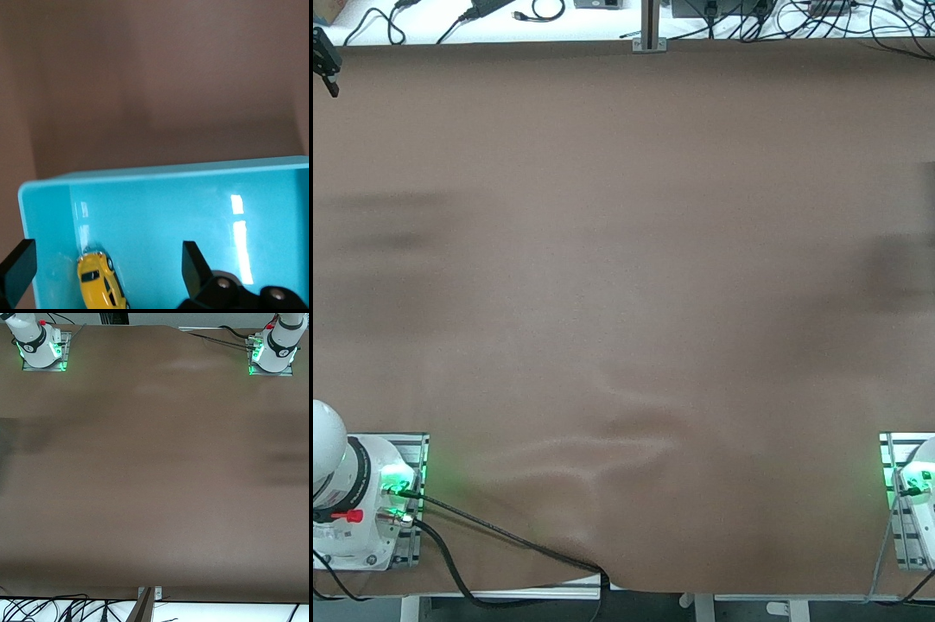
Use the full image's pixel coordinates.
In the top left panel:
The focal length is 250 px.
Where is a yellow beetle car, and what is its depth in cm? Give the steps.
Pixel: (101, 288)
Opposite edges: (80, 289), (117, 277)
Apparent size = √((117 - 80)² + (289 - 277)²) = 39 px
Actual size ≈ 4.9 cm
Distance from the camera = focal length · actual size / apparent size = 250 · 4.9 / 39 = 31.4 cm
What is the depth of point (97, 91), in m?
0.320
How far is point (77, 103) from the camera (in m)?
0.326
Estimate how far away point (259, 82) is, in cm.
28.9
